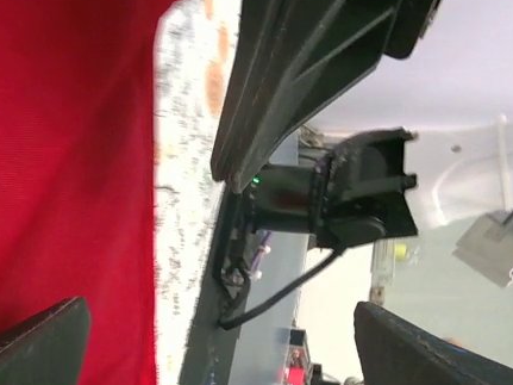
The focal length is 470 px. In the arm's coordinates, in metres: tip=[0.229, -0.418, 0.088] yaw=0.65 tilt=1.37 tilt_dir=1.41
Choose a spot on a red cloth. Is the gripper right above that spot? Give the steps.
Red cloth: pixel (4, 75)
Spot straight below the gripper: (42, 296)
Error right in the image ≈ -0.017 m
Error up in the image ≈ 0.072 m
Image right, in the arm's axes = (cos(yaw), sin(yaw)) = (cos(0.65), sin(0.65)) = (0.796, 0.605)
Image up, in the arm's axes = (-sin(yaw), cos(yaw)) = (-0.605, 0.796)
Move = error right * image right + error up * image up = -0.017 * (0.796, 0.605) + 0.072 * (-0.605, 0.796) = (-0.057, 0.047) m
Goal = tip + move = (0.229, -0.418) + (-0.057, 0.047) = (0.172, -0.371) m
Distance to move = sqrt((-0.057)^2 + 0.047^2) = 0.074 m
Lined up (within 0.02 m)? 0.074 >= 0.02, so no
